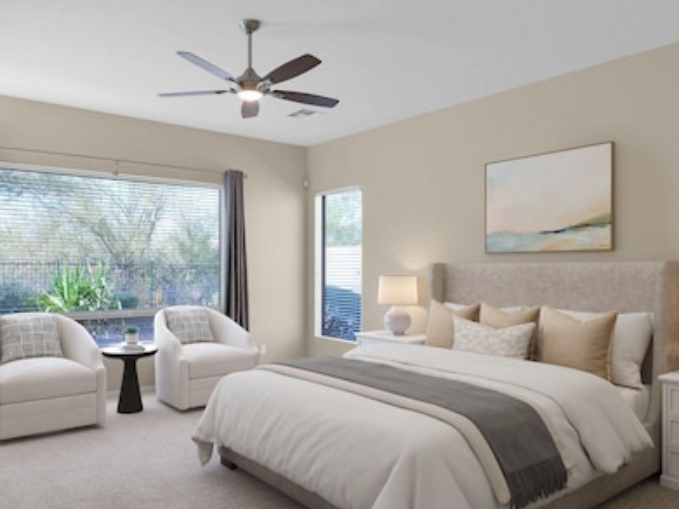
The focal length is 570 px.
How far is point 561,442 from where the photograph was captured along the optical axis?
9.44 ft

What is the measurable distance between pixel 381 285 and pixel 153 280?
8.09 feet

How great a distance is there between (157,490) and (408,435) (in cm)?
178

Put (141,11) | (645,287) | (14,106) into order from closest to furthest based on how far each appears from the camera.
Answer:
1. (141,11)
2. (645,287)
3. (14,106)

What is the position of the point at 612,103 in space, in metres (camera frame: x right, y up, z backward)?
(2.00, 1.11, -4.39)

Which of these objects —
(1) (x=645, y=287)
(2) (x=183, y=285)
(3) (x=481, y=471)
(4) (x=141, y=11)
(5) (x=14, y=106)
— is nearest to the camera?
(3) (x=481, y=471)

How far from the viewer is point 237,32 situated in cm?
369

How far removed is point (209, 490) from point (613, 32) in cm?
385

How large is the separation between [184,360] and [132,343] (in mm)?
590

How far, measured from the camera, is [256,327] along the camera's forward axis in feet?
22.4

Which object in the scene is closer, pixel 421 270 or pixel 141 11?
pixel 141 11

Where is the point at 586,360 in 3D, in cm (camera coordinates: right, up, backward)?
(157, -68, -380)

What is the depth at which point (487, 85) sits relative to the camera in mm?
4941

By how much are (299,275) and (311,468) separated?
178 inches

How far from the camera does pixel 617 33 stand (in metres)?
3.88

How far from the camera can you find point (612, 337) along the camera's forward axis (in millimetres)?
3871

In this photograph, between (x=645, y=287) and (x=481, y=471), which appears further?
(x=645, y=287)

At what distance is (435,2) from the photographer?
3.39 m

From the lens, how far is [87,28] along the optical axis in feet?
11.8

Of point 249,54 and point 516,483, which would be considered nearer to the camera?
point 516,483

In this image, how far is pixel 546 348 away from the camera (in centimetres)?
403

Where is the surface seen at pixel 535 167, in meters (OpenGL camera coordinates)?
(1.59, 0.71, -4.82)

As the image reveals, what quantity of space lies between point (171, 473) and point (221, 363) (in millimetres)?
1708
